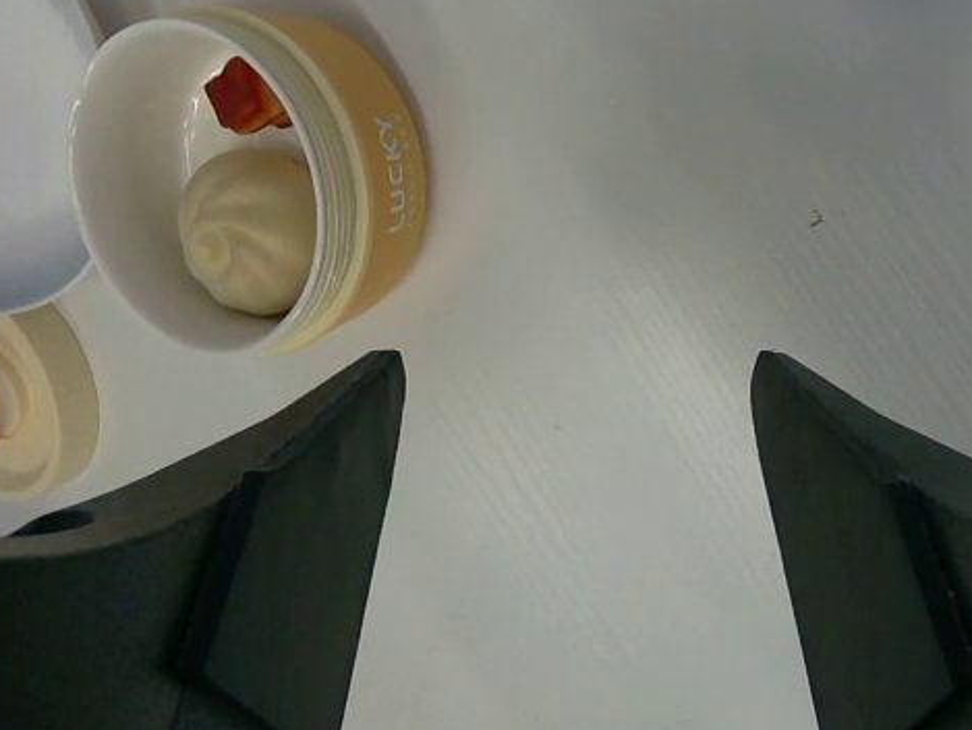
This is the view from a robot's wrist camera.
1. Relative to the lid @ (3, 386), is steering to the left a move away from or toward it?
toward
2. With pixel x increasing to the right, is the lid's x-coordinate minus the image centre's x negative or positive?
negative
